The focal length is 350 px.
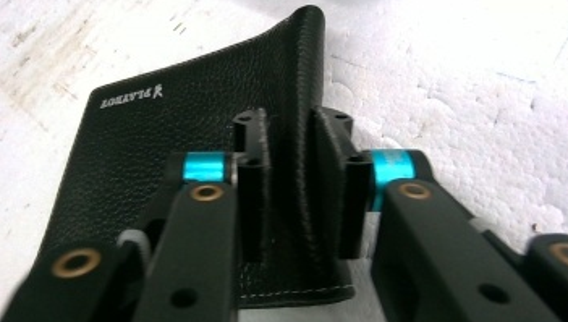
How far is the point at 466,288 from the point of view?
5.2cm

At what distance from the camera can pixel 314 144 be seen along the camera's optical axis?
0.099 meters

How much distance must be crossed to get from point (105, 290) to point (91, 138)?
106 mm

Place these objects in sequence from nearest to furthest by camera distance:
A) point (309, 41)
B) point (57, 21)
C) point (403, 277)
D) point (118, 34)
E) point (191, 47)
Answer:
point (403, 277), point (309, 41), point (191, 47), point (118, 34), point (57, 21)

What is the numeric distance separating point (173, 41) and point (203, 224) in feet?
0.439

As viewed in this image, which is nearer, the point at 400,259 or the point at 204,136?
the point at 400,259

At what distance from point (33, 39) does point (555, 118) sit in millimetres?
283

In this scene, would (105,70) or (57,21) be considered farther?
(57,21)

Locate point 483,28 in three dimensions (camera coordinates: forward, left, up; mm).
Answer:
(118, -65, 43)

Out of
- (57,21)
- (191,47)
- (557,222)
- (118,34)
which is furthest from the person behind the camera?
(57,21)

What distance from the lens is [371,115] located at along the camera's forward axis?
0.386 feet

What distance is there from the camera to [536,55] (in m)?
0.109

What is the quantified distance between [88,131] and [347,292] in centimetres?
11.9

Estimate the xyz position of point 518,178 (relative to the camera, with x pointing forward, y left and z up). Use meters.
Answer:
(0.096, -0.061, -0.005)

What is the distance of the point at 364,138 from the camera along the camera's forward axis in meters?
0.115

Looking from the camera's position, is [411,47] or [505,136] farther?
[411,47]

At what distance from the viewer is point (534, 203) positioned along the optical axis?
3.62 inches

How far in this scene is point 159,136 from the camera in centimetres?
12.2

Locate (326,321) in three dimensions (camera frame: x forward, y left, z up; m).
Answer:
(0.095, -0.011, -0.043)

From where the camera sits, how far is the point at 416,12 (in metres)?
0.130

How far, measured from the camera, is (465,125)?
0.106 meters

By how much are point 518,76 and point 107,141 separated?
14.1 cm
